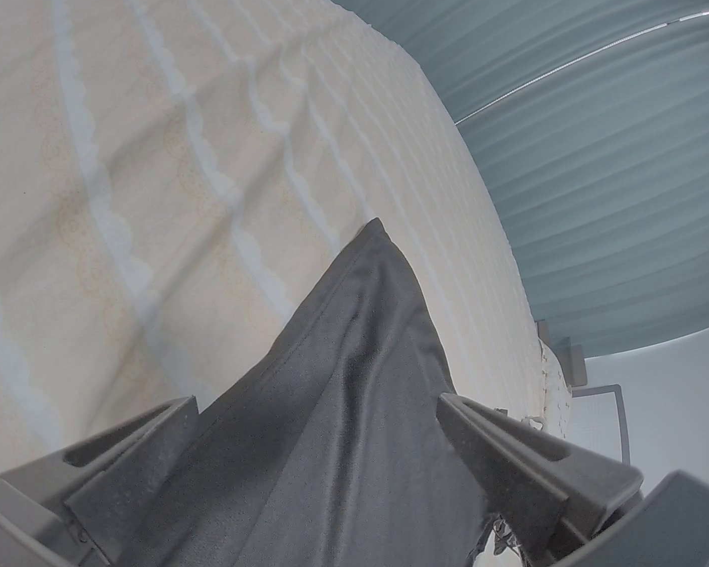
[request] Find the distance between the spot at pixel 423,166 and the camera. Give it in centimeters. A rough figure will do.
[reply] The distance between the lens and the spot at pixel 423,166 is 46 cm.
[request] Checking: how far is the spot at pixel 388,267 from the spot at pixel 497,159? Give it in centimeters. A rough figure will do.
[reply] The Euclidean distance from the spot at pixel 388,267 to the spot at pixel 497,159 measures 143 cm.
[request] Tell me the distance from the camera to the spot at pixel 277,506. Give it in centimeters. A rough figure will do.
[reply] The z-distance from the camera to the spot at pixel 277,506 is 13 cm.
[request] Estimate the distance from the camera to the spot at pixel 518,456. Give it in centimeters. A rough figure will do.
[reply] From where the picture was taken, the spot at pixel 518,456 is about 5 cm away.
